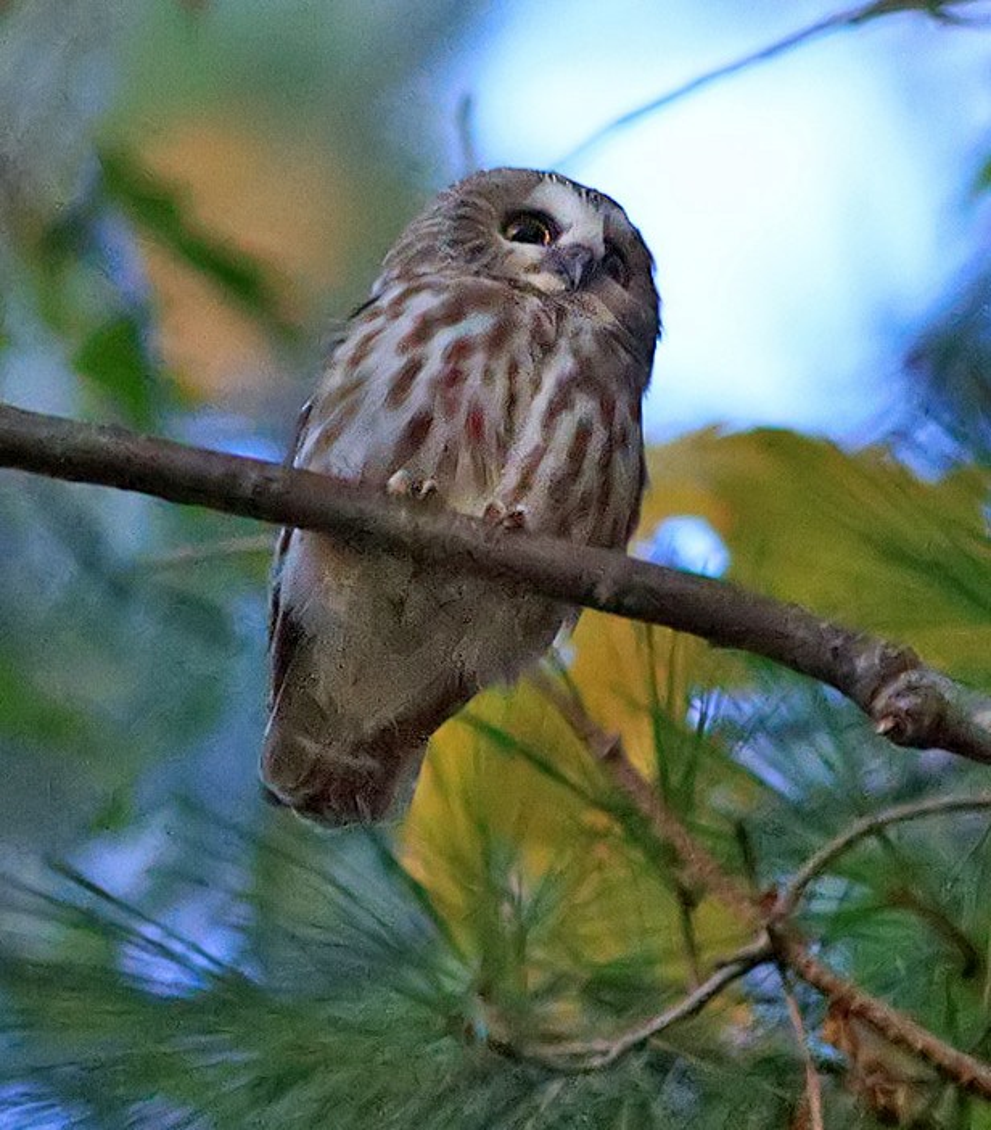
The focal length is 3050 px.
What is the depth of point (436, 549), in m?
0.734
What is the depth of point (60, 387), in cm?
92.6
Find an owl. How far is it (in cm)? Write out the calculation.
Location: (464, 435)
Endpoints: (314, 816), (575, 184)
Span in pixels = sqrt((575 - 314)^2 + (816 - 184)^2) = 684 px
Real span ≈ 20.2 cm
Distance = focal length * real span / span in pixels = 3050 * 20.2 / 684 = 90.1 cm
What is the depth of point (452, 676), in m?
0.906
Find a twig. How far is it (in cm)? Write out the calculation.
Location: (652, 1026)
Endpoints: (530, 1061), (771, 955)
Span in pixels = sqrt((771 - 530)^2 + (1061 - 955)^2) = 263 px
Real span ≈ 6.3 cm
Distance = focal length * real span / span in pixels = 3050 * 6.3 / 263 = 73.1 cm
